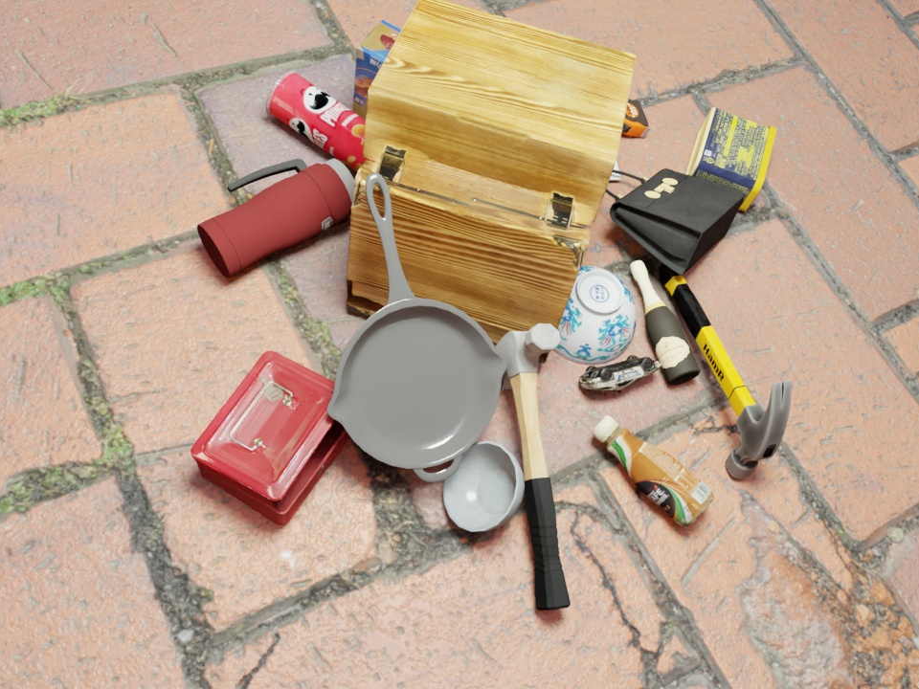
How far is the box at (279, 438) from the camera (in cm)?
100.8
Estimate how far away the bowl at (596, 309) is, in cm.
118.1
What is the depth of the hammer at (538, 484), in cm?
104.3
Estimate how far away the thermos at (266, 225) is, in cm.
113.6
